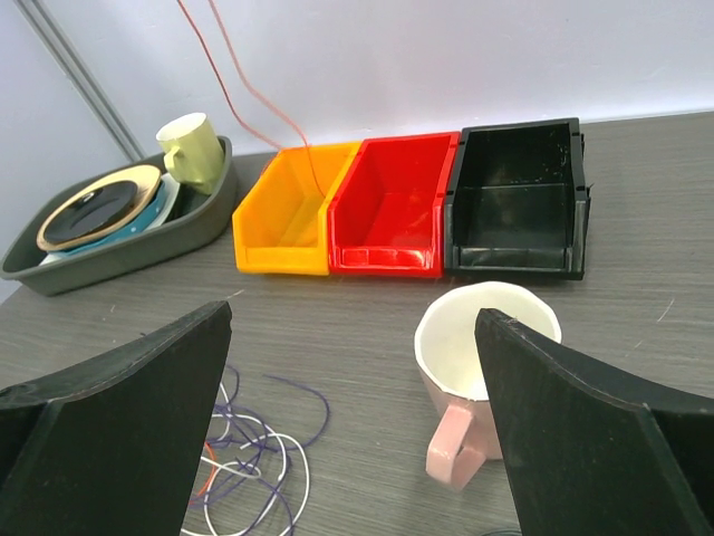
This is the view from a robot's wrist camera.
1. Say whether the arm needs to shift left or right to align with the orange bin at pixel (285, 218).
left
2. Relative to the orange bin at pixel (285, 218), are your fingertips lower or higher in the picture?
lower
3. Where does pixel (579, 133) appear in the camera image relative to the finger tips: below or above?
above
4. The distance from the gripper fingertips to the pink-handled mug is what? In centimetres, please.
roughly 15.2 centimetres
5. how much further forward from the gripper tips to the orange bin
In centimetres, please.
roughly 34.1 centimetres
